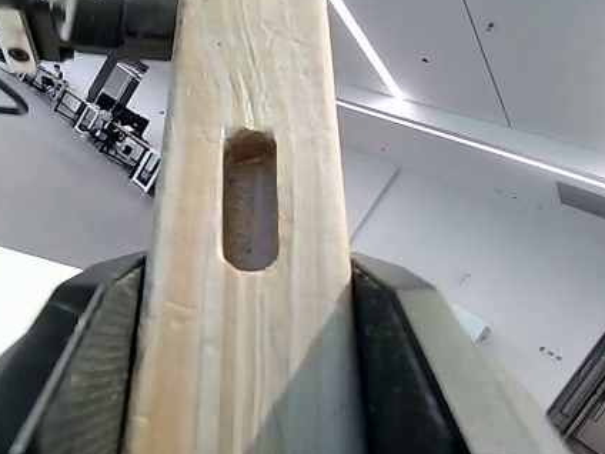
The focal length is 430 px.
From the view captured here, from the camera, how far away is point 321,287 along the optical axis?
0.084 meters

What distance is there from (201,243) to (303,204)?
2.3 cm

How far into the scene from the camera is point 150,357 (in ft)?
0.239

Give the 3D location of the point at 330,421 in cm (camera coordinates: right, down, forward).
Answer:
(0.5, 3.3, 7.4)

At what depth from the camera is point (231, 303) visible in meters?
0.079

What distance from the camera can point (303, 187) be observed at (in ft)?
0.309

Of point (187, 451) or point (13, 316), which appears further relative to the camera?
point (13, 316)

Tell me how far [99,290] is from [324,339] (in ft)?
0.132

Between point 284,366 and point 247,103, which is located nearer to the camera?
point 284,366

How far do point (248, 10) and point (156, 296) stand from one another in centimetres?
8.2

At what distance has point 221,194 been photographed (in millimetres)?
91

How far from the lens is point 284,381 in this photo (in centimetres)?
7.5

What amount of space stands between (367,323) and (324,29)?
8.1 centimetres

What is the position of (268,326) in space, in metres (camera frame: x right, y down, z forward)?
(-0.006, 0.018, 0.079)

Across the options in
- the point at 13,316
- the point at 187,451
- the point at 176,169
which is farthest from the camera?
the point at 13,316

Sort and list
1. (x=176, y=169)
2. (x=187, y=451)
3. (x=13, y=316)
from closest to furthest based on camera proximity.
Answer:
(x=187, y=451) < (x=176, y=169) < (x=13, y=316)

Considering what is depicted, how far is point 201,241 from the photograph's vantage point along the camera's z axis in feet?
0.274

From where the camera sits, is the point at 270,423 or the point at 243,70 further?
the point at 243,70

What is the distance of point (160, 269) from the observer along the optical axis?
8.0cm

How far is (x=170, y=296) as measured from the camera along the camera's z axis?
0.078 meters

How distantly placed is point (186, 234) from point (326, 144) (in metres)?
0.039

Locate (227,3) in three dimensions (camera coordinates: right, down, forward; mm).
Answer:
(-20, -60, 117)
